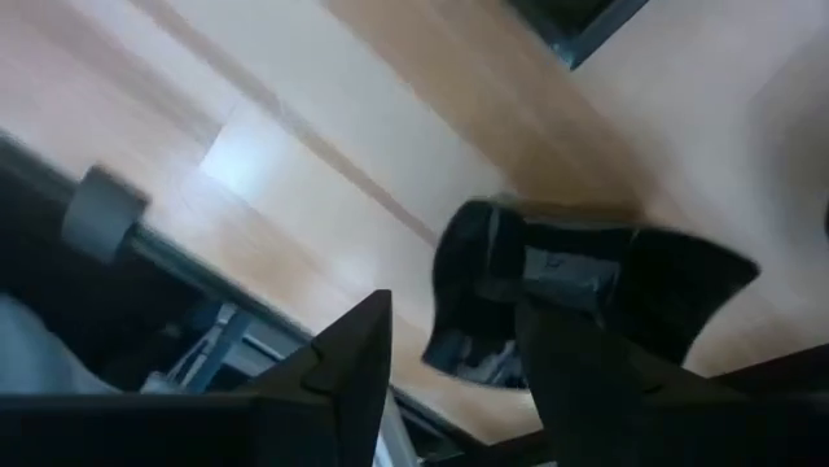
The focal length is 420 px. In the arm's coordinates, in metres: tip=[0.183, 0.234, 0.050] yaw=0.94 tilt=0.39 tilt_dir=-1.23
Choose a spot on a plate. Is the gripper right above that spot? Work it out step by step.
Plate: at (583, 278)
Spot straight below the gripper: (482, 189)
Offset right in the picture ≈ 0.039 m
Offset up in the picture ≈ -0.017 m
Picture right, in the arm's axes = (cos(yaw), sin(yaw)) = (cos(0.94), sin(0.94)) = (0.590, 0.808)
Picture up, in the arm's axes = (-sin(yaw), cos(yaw)) = (-0.808, 0.590)
Move = offset right × picture right + offset up × picture up = 0.039 × (0.590, 0.808) + (-0.017) × (-0.808, 0.590) = (0.037, 0.021) m
Goal = tip + move = (0.183, 0.234) + (0.037, 0.021) = (0.220, 0.255) m
Length of the move = √(0.037² + 0.021²) = 0.043 m
Lined up (within 0.02 m)? 0.043 ≥ 0.02, so no
